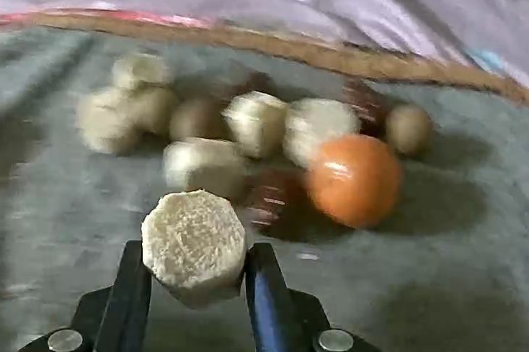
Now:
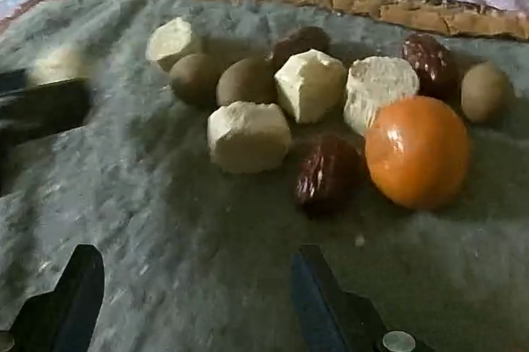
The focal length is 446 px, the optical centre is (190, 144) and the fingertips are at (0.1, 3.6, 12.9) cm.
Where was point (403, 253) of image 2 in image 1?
[345, 266]
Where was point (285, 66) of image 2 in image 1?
[231, 105]
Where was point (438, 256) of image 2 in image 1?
[376, 267]
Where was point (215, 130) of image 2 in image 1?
[170, 163]
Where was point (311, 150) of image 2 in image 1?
[262, 180]
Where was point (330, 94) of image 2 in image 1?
[275, 132]
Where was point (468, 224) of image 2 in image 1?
[400, 240]
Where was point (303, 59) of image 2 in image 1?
[248, 99]
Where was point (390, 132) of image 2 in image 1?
[333, 164]
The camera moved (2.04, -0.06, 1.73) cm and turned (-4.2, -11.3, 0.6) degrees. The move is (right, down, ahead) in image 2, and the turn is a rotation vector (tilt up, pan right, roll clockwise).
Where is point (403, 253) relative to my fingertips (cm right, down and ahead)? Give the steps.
Same point in image 1: (345, 266)
Lens distortion: too large to triangulate
Depth by eye ≈ 12.5 cm
Right of the camera ≈ 6.6 cm
Down from the camera ≈ 3.4 cm
From the fingertips = (right, down, depth) - fingertips = (6.6, 3.4, 12.5) - (0.1, 3.6, 12.9) = (6.5, -0.2, -0.4) cm
Would closing now pinch that exact spot? no
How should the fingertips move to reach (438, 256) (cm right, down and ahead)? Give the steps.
Same point in image 1: (376, 267)
Lens distortion: too large to triangulate
Depth by eye ≈ 11.9 cm
Right of the camera ≈ 7.6 cm
Down from the camera ≈ 3.5 cm
From the fingertips = (right, down, depth) - fingertips = (7.6, 3.5, 11.9) - (0.1, 3.6, 12.9) = (7.5, -0.1, -1.0) cm
Would closing now pinch that exact spot? no
